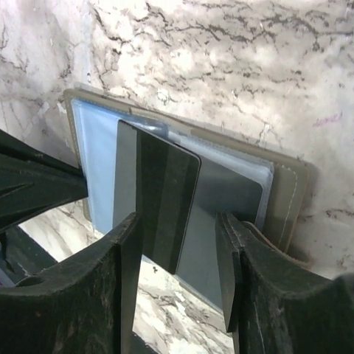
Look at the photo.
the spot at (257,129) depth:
14 cm.
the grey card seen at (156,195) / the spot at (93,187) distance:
6 cm.
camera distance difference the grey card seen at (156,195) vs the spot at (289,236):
4 cm.
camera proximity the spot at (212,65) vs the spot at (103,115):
The spot at (212,65).
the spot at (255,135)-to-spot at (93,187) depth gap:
8 cm.
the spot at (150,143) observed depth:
17 cm.
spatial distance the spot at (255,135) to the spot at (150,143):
6 cm.
